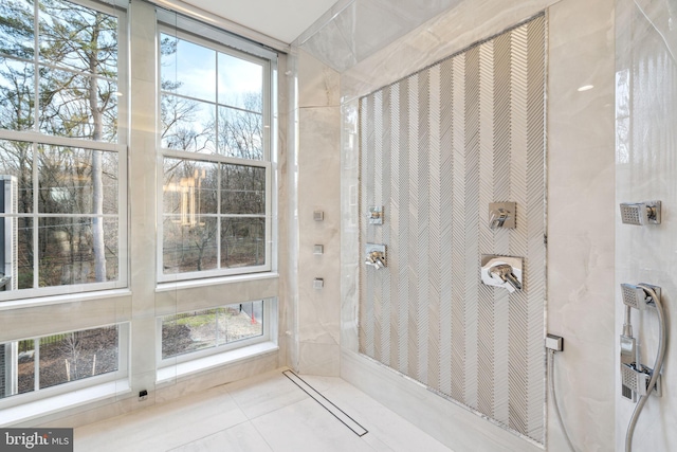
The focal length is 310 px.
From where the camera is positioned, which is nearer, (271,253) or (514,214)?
(514,214)

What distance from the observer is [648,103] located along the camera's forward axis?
3.56 feet

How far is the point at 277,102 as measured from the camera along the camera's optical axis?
277cm

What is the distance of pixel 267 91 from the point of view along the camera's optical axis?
9.02 ft

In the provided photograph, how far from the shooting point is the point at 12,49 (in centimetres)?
174

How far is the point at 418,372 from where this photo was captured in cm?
203

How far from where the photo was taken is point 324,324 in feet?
8.81

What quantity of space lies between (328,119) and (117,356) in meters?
2.37

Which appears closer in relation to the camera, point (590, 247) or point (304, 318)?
point (590, 247)

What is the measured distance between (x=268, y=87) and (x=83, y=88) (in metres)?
1.33

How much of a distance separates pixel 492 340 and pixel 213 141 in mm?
2369

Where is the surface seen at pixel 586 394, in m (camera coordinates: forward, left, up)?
(1.34, -1.08, -0.73)

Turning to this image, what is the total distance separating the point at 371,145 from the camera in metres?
2.34

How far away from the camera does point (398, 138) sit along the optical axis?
214 cm

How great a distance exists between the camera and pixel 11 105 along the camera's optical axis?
1.74 metres

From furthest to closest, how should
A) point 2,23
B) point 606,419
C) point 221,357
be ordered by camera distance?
1. point 221,357
2. point 2,23
3. point 606,419

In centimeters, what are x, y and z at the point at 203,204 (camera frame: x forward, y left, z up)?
(238, 105, 16)

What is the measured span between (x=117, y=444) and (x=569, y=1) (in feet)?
10.8

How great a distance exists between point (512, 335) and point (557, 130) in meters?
1.01

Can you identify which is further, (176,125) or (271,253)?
(271,253)

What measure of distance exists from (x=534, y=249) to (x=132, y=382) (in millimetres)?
2662

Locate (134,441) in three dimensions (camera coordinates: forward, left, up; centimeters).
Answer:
(185, 122, -130)

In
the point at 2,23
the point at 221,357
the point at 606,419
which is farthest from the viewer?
the point at 221,357
